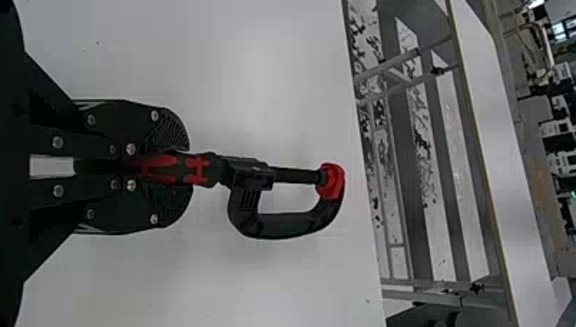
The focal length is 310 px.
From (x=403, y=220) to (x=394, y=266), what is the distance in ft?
1.259

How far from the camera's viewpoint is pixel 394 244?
153.2 cm

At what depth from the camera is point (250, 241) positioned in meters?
0.276

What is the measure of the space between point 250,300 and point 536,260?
1.254 m

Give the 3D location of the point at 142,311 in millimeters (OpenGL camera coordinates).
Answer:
(-97, -99, -206)

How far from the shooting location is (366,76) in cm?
144.3

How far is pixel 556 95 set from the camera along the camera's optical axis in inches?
268.59

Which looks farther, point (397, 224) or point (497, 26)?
point (497, 26)

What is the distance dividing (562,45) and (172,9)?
43.586 feet

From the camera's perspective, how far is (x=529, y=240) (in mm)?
1069

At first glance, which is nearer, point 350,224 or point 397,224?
point 350,224

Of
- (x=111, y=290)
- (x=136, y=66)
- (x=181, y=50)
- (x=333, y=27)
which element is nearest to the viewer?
(x=111, y=290)

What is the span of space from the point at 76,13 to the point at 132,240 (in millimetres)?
164

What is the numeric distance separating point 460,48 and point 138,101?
104.8cm

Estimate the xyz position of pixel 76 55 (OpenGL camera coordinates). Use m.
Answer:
(-0.145, 0.074, -0.212)

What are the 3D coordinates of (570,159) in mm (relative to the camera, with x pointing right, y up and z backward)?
(6464, 81, -7008)

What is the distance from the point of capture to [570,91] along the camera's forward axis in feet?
22.992

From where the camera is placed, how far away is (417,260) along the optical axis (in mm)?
2049

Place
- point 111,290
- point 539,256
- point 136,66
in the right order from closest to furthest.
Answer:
point 111,290, point 136,66, point 539,256

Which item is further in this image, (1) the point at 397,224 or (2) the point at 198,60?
(1) the point at 397,224

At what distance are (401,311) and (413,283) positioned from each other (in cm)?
46.6

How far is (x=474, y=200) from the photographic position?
10.324ft

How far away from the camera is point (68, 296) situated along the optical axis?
0.181m
